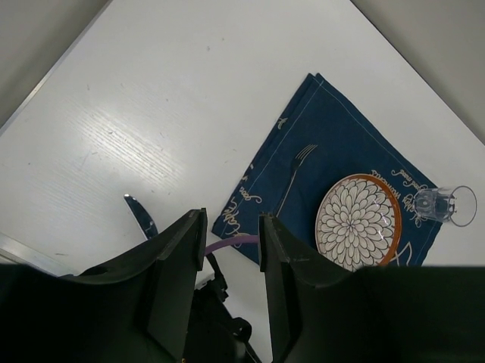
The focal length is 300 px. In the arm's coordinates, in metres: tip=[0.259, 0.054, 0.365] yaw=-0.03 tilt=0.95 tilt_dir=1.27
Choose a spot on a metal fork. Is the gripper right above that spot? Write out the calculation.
Metal fork: at (301, 155)
Spot straight below the gripper: (163, 198)
Error right in the picture: about 0.253 m
Error up in the picture: about 0.082 m
Picture right, in the arm's axes = (cos(yaw), sin(yaw)) = (cos(-0.03), sin(-0.03)) = (1.000, -0.030)
Picture up, in the arm's axes = (-sin(yaw), cos(yaw)) = (0.030, 1.000)
Move = error right * picture right + error up * picture up = 0.253 * (1.000, -0.030) + 0.082 * (0.030, 1.000) = (0.255, 0.074) m
New position = tip + move = (0.259, 0.054) + (0.255, 0.074) = (0.514, 0.128) m
Distance to move = sqrt(0.255^2 + 0.074^2) = 0.266 m
Lined up (within 0.02 m)? 0.266 >= 0.02, so no
